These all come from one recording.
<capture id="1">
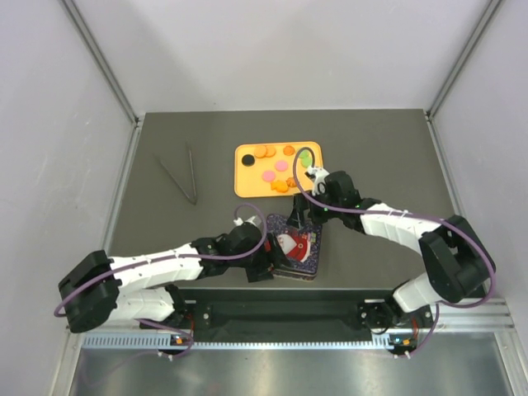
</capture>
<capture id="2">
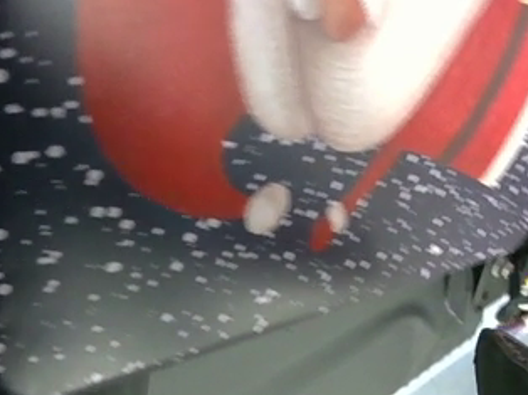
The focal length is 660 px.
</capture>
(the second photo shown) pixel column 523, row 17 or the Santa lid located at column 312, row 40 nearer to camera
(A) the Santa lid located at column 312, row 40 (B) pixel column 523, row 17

A

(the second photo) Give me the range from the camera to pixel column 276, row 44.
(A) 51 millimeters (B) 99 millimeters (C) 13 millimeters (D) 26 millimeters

B

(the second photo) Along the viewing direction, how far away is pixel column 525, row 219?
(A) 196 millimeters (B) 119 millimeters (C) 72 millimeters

A

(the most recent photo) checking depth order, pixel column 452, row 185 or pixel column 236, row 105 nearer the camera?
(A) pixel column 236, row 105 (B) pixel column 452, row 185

A

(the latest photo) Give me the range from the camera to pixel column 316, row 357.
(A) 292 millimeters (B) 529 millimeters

A

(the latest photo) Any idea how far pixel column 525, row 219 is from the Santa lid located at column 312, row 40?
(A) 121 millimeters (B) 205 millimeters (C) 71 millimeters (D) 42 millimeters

A

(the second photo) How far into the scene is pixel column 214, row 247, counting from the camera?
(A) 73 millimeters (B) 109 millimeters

B

